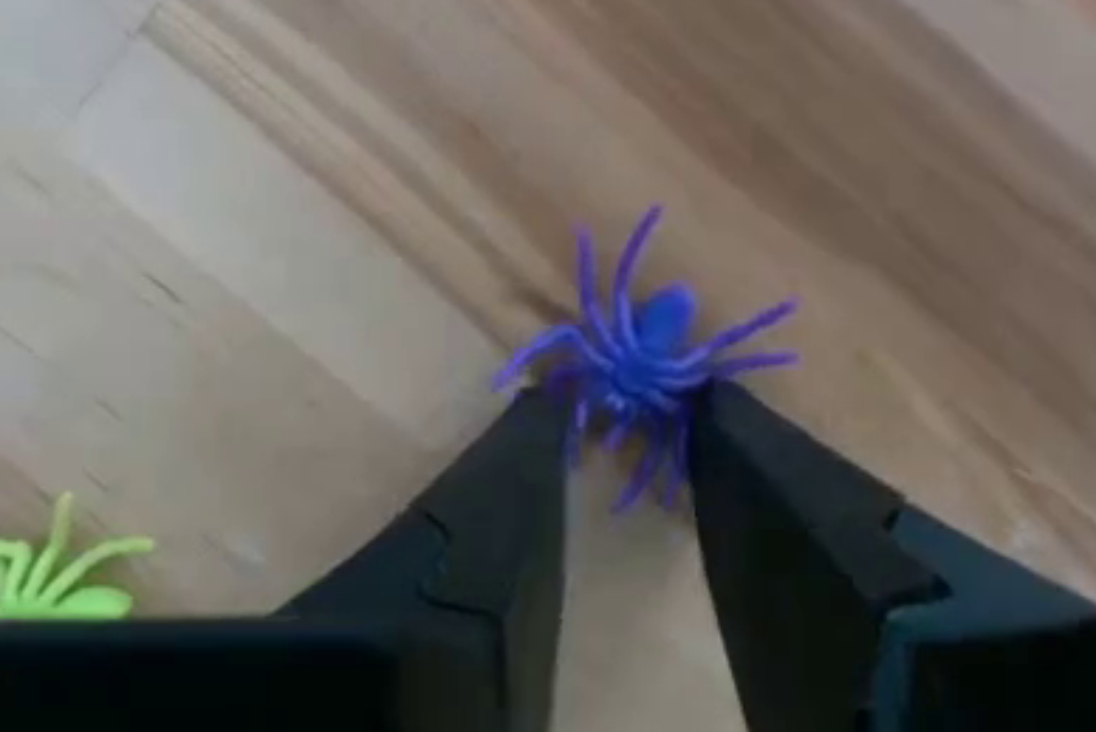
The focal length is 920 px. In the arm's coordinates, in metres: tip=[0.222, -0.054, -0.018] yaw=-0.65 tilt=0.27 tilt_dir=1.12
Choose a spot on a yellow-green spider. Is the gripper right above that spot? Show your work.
Yellow-green spider: at (29, 575)
Spot straight below the gripper: (641, 426)
Offset right in the picture ≈ -0.075 m
Offset up in the picture ≈ -0.020 m
Picture right, in the arm's axes = (cos(yaw), sin(yaw)) = (cos(-0.65), sin(-0.65)) = (0.796, -0.605)
Picture up, in the arm's axes = (-sin(yaw), cos(yaw)) = (0.605, 0.796)
Move = offset right × picture right + offset up × picture up = -0.075 × (0.796, -0.605) + (-0.020) × (0.605, 0.796) = (-0.072, 0.029) m
New position = tip + move = (0.222, -0.054) + (-0.072, 0.029) = (0.150, -0.025) m
Length of the move = √((-0.072)² + 0.029²) = 0.078 m
Lined up (within 0.02 m)? 0.078 ≥ 0.02, so no
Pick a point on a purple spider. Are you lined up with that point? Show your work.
Purple spider: at (642, 337)
Spot straight below the gripper: (641, 426)
Offset right in the picture ≈ -0.001 m
Offset up in the picture ≈ 0.011 m
Picture right, in the arm's axes = (cos(yaw), sin(yaw)) = (cos(-0.65), sin(-0.65)) = (0.796, -0.605)
Picture up, in the arm's axes = (-sin(yaw), cos(yaw)) = (0.605, 0.796)
Move = offset right × picture right + offset up × picture up = -0.001 × (0.796, -0.605) + 0.011 × (0.605, 0.796) = (0.006, 0.009) m
New position = tip + move = (0.222, -0.054) + (0.006, 0.009) = (0.228, -0.045) m
Length of the move = √(0.006² + 0.009²) = 0.011 m
Lined up (within 0.02 m)? 0.011 < 0.02, so yes
